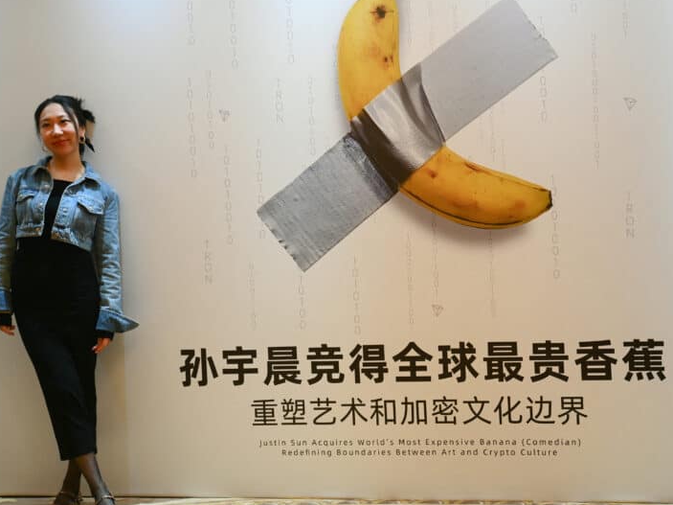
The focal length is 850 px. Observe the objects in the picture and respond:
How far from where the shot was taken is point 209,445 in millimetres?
2716

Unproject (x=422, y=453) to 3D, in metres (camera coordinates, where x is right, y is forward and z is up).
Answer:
(0.26, 2.59, -0.62)

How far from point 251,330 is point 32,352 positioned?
0.65 meters

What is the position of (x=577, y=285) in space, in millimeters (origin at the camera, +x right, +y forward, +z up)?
(717, 2499, -97)

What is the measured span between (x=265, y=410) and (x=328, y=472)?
28cm

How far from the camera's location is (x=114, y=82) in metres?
2.75

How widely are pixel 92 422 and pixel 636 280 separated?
1.70 metres

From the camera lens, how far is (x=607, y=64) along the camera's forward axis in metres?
2.47

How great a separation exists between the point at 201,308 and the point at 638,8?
1598 mm

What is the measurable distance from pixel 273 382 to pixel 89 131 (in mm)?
995

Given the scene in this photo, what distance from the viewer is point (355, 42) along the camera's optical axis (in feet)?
8.40

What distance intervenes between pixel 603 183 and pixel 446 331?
0.64 metres

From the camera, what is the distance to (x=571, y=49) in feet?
8.16

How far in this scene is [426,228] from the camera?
8.43 ft

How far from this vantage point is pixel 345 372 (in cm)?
263

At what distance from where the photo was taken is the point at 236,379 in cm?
269

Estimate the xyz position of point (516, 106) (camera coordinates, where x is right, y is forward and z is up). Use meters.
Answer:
(0.54, 2.52, 0.43)

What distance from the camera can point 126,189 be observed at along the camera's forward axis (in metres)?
2.75
